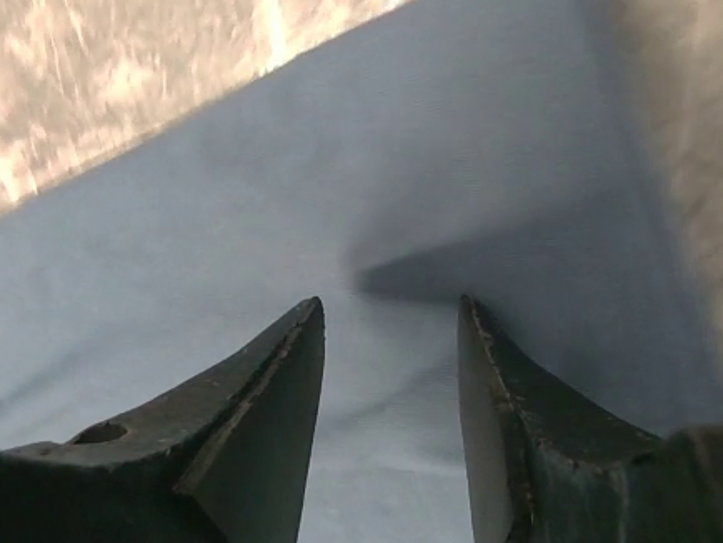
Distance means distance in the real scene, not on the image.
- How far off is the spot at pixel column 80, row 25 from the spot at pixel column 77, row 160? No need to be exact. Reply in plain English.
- Approximately 4 centimeters.
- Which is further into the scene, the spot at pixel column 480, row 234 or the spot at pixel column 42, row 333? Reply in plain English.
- I think the spot at pixel column 42, row 333.
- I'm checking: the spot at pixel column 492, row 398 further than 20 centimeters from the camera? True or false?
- False.
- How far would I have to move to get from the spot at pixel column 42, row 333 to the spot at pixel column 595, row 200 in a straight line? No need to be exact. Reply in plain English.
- Best guess: 20 centimeters.
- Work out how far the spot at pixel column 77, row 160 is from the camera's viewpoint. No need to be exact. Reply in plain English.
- About 20 centimeters.
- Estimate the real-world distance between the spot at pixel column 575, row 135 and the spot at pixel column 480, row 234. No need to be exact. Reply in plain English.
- Just about 3 centimeters.
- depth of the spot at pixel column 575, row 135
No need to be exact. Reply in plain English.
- Approximately 12 centimeters.
